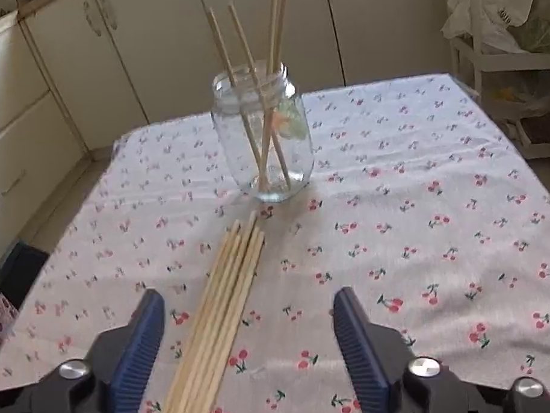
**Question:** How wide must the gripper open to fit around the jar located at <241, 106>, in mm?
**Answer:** Somewhere near 78 mm.

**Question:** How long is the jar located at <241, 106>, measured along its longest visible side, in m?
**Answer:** 0.132 m or so.

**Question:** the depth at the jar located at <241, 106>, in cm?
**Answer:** The depth is 30.2 cm.

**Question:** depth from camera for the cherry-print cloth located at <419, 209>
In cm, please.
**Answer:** Estimated at 29.7 cm.

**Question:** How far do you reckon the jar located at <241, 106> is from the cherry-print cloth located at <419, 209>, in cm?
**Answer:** Around 17.5 cm, point to point.

